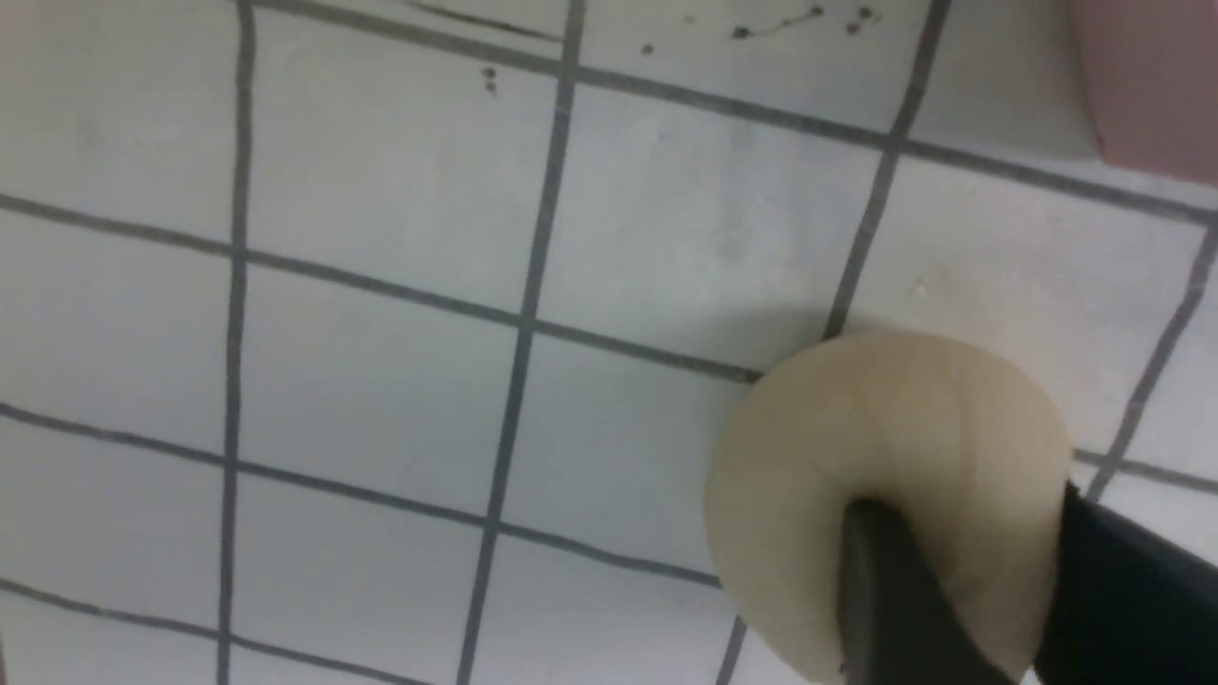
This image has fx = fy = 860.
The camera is 5 inches above the table.
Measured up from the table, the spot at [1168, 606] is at 2 inches.
